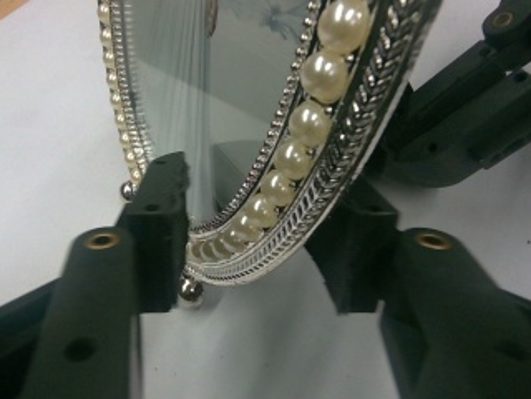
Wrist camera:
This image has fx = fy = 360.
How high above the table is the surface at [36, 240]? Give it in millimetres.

It's 0 millimeters up.

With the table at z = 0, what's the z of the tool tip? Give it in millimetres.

I'd estimate 43 millimeters.

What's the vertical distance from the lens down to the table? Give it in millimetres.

The camera is at 127 millimeters.

